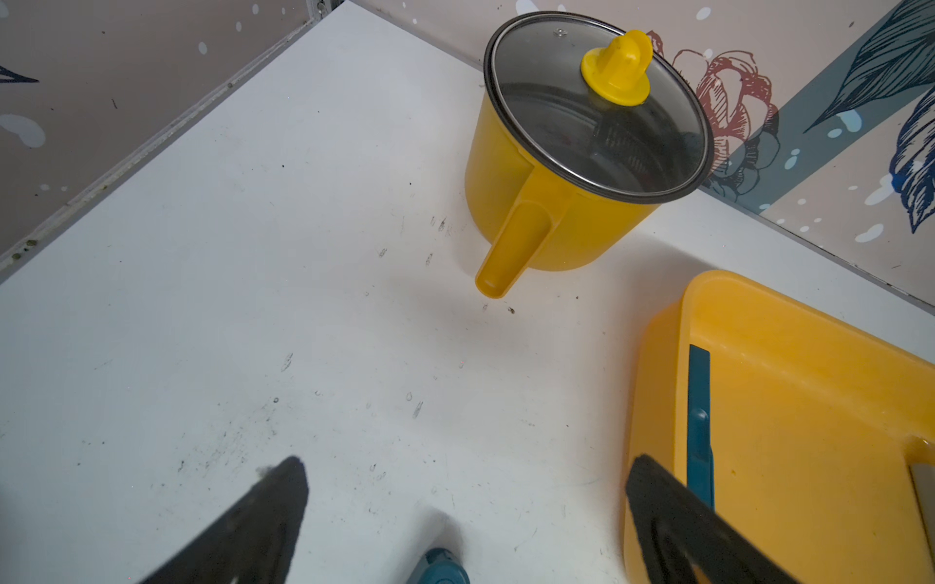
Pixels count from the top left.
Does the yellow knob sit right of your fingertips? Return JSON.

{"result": true}

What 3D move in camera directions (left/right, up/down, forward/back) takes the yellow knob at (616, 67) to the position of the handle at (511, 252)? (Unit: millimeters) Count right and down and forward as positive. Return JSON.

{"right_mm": -63, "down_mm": 105, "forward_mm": 18}

